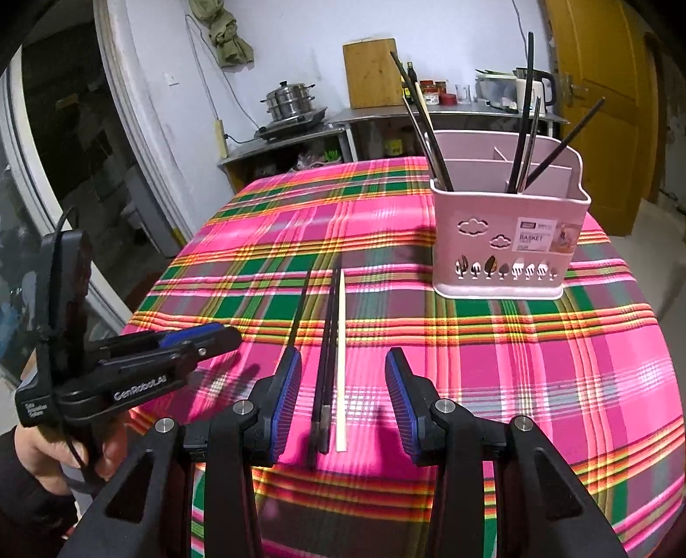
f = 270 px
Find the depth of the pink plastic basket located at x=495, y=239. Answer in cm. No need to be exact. 20 centimetres
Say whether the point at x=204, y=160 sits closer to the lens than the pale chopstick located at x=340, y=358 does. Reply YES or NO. NO
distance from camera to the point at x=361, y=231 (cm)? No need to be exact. 37 centimetres
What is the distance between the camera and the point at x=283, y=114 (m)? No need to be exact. 1.24 metres
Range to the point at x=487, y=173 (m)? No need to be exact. 0.20 metres
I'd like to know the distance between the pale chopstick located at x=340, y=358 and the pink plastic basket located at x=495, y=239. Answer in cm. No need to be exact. 17 centimetres
